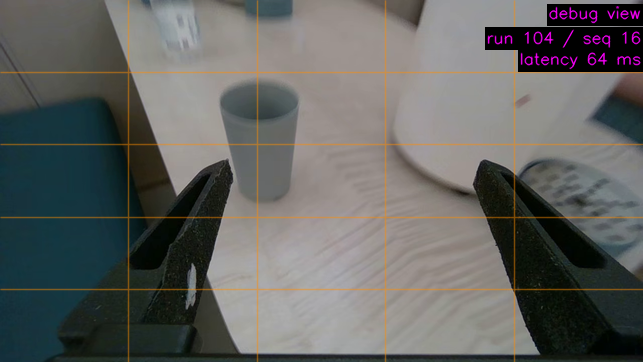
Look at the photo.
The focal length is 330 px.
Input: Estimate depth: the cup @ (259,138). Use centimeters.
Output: 29.6
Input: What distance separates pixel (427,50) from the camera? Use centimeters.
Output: 34.1
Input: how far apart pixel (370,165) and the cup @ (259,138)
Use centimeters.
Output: 17.5
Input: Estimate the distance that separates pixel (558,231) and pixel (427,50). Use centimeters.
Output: 29.9
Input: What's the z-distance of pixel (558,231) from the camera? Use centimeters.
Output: 8.7
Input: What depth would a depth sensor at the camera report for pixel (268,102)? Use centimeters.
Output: 33.7
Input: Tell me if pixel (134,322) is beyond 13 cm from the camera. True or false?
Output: false
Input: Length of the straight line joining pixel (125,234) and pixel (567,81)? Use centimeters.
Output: 75.2
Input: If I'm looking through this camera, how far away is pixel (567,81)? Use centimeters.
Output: 27.9
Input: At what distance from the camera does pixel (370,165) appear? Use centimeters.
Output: 42.3
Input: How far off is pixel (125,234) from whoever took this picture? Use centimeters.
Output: 66.9
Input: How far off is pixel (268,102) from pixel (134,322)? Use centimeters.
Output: 29.6
